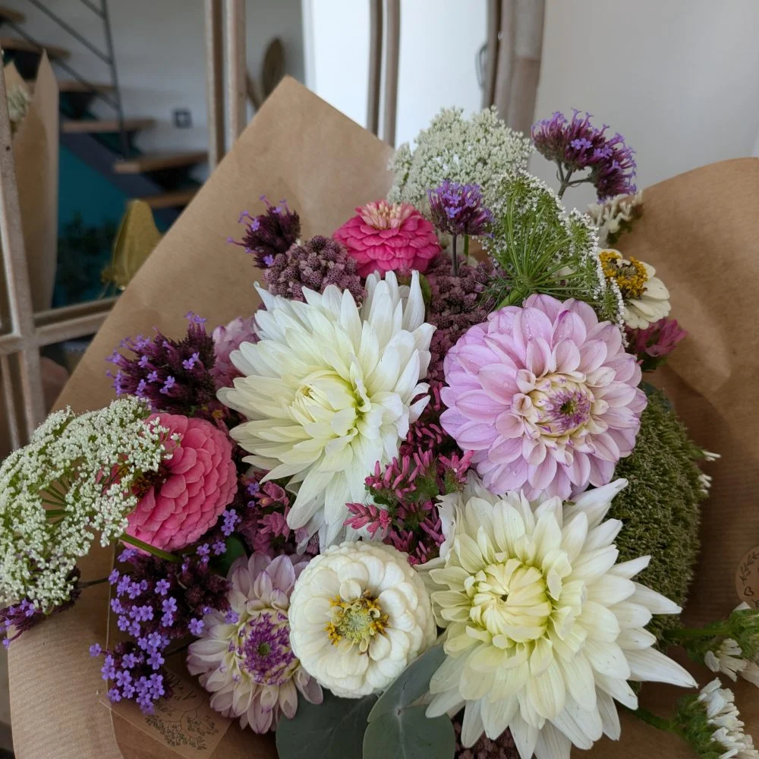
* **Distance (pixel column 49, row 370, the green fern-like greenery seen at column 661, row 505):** 18 inches
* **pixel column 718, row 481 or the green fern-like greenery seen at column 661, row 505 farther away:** pixel column 718, row 481
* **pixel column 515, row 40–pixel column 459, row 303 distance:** 12 inches
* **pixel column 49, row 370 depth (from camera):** 26 inches
